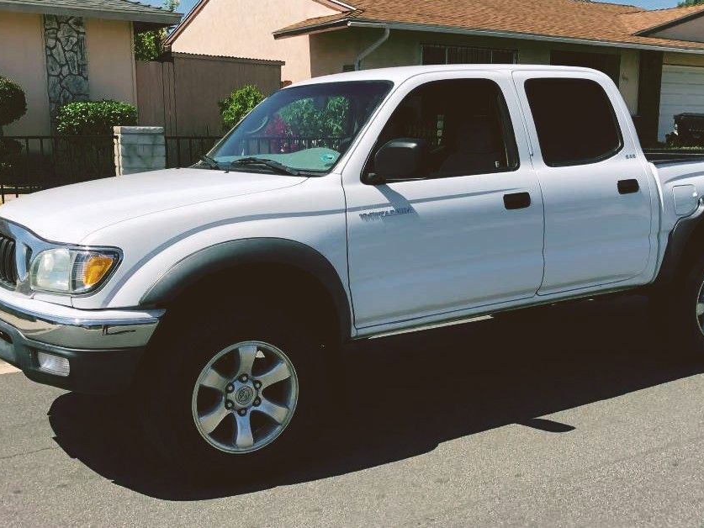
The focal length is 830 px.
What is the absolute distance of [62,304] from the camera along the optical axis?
353cm

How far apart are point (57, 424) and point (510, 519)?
2.59m

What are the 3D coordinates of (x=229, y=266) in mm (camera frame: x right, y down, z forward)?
(-540, 13, 3647)

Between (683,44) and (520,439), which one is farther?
(683,44)

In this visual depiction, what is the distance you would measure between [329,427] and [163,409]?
4.17ft

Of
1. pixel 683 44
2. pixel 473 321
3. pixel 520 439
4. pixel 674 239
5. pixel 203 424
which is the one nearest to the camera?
pixel 203 424

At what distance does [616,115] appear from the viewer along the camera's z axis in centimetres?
531

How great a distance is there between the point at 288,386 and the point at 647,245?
2.59 m

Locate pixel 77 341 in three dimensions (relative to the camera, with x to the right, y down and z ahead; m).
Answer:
(-1.14, 0.32, 3.42)

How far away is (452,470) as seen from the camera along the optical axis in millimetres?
4033

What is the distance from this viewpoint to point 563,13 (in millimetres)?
21702

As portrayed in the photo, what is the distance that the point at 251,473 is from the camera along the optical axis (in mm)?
3848

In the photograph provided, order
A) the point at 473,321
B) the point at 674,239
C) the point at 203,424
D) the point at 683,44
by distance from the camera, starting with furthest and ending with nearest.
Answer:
the point at 683,44
the point at 473,321
the point at 674,239
the point at 203,424

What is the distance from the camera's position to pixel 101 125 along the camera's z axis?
15212mm

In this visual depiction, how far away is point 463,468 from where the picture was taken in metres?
4.05

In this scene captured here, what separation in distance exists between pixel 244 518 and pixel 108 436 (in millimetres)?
1247

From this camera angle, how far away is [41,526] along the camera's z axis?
11.3 feet

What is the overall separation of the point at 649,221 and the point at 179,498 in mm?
3287

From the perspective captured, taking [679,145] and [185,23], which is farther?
[185,23]

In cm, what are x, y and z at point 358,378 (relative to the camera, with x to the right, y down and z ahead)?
(4, 76, 554)

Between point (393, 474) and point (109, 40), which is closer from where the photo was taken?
point (393, 474)

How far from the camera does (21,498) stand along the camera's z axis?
3.71m

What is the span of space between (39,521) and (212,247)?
137 cm
